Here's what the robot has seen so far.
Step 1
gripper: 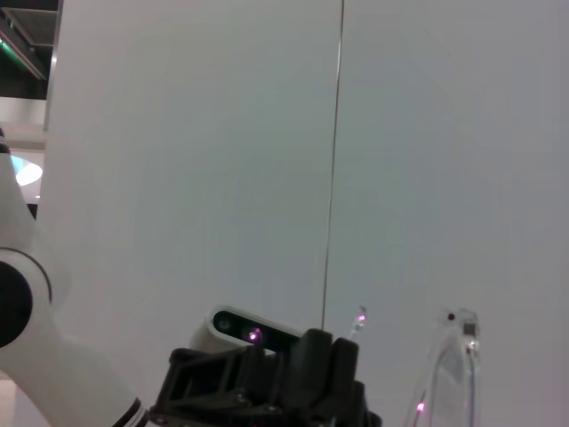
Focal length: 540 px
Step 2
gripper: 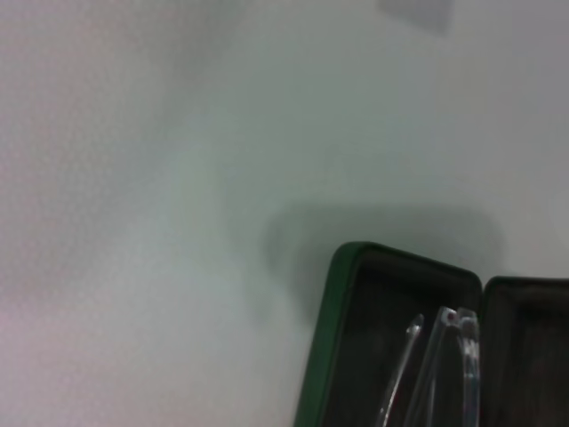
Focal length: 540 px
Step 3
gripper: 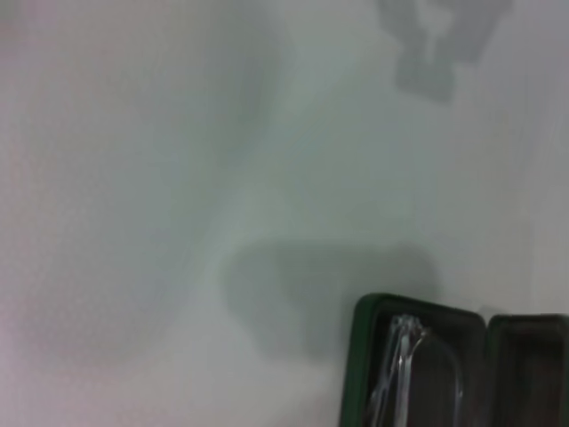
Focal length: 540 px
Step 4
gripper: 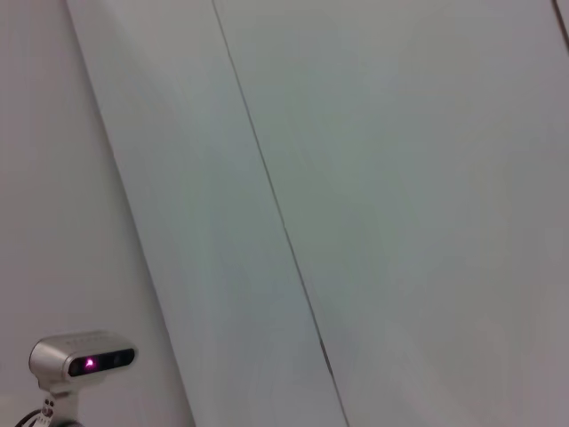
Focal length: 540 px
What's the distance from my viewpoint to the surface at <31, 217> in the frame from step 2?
0.189 m
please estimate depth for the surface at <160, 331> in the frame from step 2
0.203 m
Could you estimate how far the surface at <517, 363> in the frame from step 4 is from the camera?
0.548 m
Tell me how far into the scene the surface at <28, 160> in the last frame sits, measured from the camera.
0.914 m
